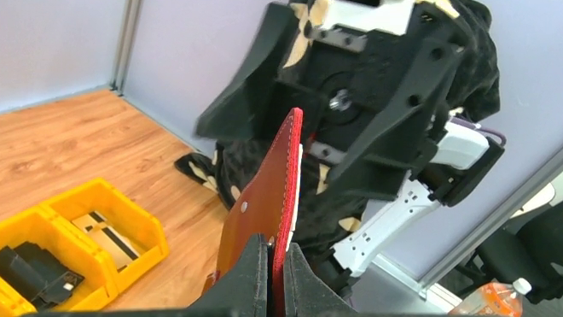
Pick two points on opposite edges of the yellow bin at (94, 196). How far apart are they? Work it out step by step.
True size ≈ 18.5 cm
Edge pixels: (77, 187), (150, 268)
Size in the image = √((150 - 77)² + (268 - 187)²) = 109 px
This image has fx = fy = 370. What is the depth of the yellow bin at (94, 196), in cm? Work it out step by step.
Distance = focal length · true size / size in the image = 370 · 18.5 / 109 = 62.8 cm
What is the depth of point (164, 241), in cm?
65.1
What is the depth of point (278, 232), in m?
0.127
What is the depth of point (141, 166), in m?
0.841
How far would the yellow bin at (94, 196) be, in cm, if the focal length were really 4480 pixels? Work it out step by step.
Distance = focal length · true size / size in the image = 4480 · 18.5 / 109 = 760.4 cm
